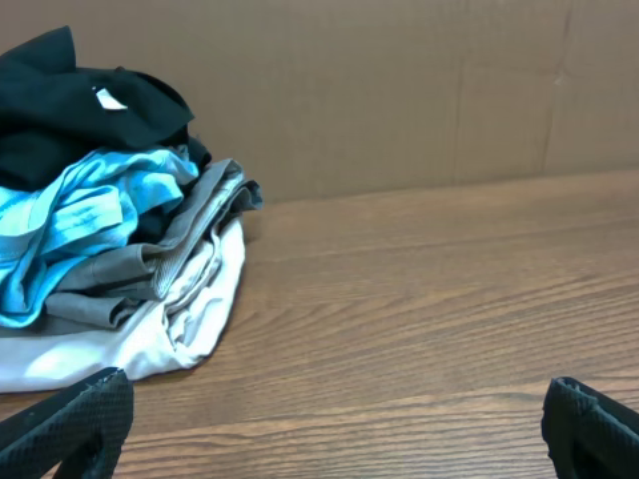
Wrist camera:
[INFO] the cloth at x=163, y=341 left/right of gripper: left
[INFO] TCP aim correction toward the black garment at x=12, y=120: left 0.220 m / up 0.018 m
[INFO] Fingers up or down in cam image for the small white tag at x=107, y=100: up
[INFO] lateral move to align with the small white tag at x=107, y=100: left 0.184 m
